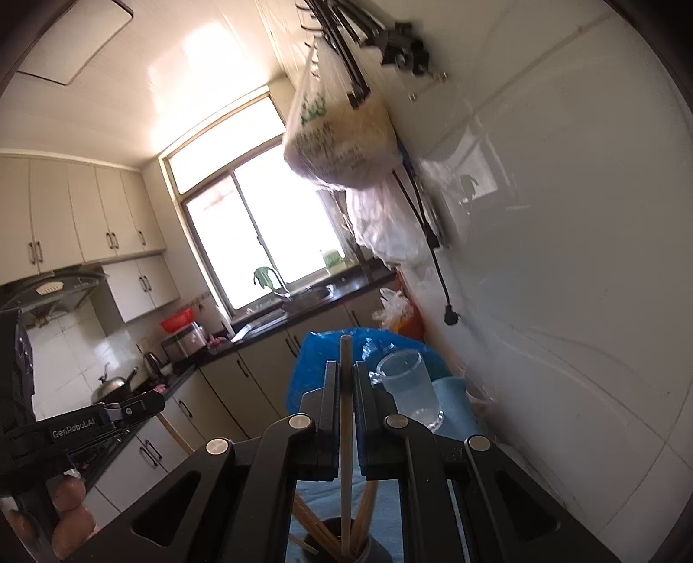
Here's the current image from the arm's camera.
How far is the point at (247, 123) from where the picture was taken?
182.2 centimeters from the camera.
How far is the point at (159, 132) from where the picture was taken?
147.8 centimeters from the camera.
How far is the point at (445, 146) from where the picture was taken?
30.9 centimeters from the camera.
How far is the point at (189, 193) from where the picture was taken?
194.4 centimeters from the camera.
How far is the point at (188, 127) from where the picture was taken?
169.6 centimeters from the camera.
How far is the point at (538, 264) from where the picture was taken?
23.6 centimeters from the camera.
